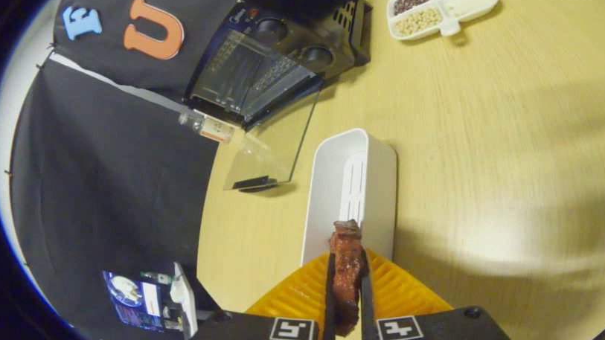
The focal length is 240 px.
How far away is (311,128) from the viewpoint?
0.361 m

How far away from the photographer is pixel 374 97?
0.270 meters

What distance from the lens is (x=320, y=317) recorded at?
7.6 cm

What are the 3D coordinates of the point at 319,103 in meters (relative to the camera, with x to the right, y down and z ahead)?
(0.025, -0.120, 0.368)

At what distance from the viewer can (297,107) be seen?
16.48 inches

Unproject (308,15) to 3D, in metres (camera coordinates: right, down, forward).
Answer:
(-0.004, -0.225, 0.246)

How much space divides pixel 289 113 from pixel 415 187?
312mm

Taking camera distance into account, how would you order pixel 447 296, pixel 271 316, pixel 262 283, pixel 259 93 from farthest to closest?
pixel 259 93, pixel 262 283, pixel 447 296, pixel 271 316

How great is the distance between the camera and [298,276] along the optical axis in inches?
4.43

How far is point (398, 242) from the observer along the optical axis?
179 mm

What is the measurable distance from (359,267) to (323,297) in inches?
1.17

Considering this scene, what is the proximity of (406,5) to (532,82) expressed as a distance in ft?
0.808

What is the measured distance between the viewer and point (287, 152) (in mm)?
393

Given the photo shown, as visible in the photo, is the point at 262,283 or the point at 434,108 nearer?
the point at 434,108

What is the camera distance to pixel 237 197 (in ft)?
1.802

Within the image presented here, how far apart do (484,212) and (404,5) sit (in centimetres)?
34.4

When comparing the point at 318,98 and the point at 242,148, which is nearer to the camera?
the point at 318,98
